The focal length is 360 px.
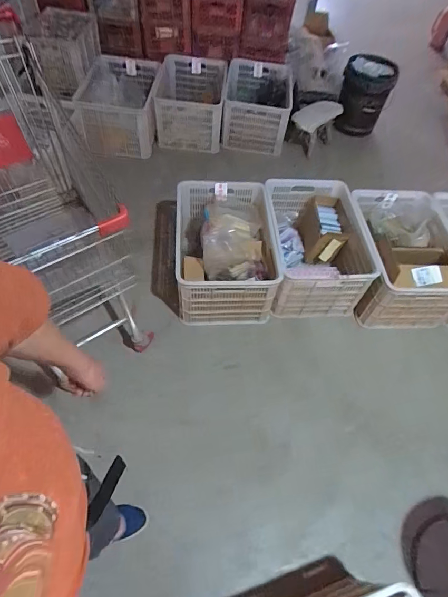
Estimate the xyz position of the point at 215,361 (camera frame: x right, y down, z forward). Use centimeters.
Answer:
(-3.4, 25.8, 148.7)

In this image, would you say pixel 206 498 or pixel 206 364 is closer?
pixel 206 498

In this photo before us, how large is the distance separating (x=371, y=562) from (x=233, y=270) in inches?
43.75

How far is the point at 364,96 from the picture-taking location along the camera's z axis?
6.559 ft

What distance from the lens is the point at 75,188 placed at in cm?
134.0

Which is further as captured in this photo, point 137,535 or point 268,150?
point 268,150

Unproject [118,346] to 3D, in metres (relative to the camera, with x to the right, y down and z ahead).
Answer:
(-0.421, 0.191, 1.463)

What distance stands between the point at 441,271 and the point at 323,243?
0.486m

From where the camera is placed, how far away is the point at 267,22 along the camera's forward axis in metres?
1.631

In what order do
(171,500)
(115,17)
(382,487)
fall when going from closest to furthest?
(171,500), (382,487), (115,17)

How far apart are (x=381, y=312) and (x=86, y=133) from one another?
1710 millimetres

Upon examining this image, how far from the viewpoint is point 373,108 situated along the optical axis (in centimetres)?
204.2

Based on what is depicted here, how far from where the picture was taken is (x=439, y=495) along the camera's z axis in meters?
1.335

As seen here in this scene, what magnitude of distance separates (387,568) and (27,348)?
1309 millimetres

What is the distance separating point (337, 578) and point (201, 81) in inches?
90.07

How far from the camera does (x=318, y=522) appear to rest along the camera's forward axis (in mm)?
1223

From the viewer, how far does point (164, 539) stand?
115.3 centimetres

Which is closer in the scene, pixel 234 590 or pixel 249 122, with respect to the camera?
pixel 234 590

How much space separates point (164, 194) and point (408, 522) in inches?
69.80

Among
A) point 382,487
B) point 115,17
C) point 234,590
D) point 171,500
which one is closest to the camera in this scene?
point 234,590

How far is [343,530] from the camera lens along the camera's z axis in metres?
1.222

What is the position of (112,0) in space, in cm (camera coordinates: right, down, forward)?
(-50.8, -135.2, 163.4)

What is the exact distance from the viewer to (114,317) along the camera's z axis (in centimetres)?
143.9
